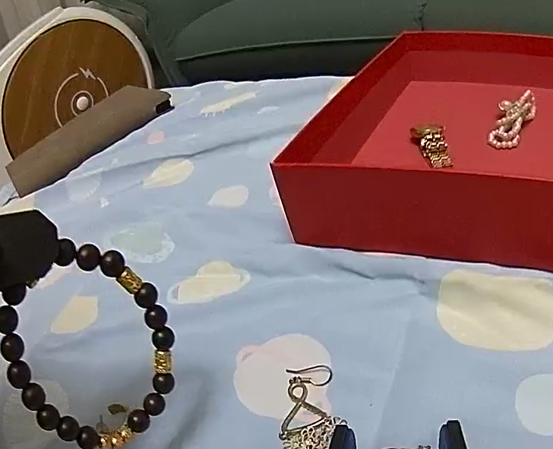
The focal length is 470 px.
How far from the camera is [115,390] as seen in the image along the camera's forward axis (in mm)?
206

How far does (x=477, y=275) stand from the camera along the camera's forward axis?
0.187m

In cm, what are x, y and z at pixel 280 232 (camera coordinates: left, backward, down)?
(-0.2, -26.5, 0.4)

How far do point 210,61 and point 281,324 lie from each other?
1.114 metres

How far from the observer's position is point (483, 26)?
77.5 centimetres

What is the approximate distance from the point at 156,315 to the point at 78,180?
323 millimetres

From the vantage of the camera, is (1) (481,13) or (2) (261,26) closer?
(1) (481,13)

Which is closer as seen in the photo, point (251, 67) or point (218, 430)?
point (218, 430)

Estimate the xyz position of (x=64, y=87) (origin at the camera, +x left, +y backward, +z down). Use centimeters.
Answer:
(55.2, -107.4, -36.1)

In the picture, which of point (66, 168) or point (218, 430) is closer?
point (218, 430)

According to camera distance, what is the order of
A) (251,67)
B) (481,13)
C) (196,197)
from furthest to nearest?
(251,67)
(481,13)
(196,197)

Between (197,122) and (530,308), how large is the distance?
14.16 inches

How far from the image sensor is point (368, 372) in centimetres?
17.2

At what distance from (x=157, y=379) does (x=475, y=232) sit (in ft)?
0.465

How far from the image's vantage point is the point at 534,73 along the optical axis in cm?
33.7

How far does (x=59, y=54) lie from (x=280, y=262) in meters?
1.086

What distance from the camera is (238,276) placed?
24.4 centimetres

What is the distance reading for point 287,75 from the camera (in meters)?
1.097

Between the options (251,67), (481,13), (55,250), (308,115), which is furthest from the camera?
(251,67)

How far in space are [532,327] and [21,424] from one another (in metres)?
0.253

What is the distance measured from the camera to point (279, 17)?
3.447ft

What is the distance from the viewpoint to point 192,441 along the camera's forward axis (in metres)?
0.171

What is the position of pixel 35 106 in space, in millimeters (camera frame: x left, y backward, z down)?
(605, -1023, -308)
